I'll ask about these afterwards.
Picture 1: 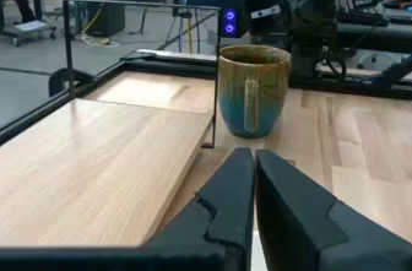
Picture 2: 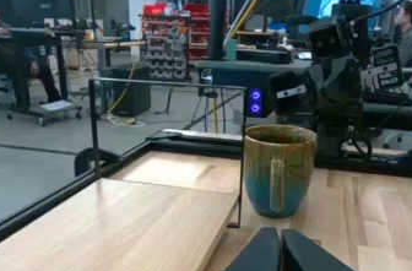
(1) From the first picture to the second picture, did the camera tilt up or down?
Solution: up
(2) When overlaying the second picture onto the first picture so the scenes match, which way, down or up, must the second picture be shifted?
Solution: up
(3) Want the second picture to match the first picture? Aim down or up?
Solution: down
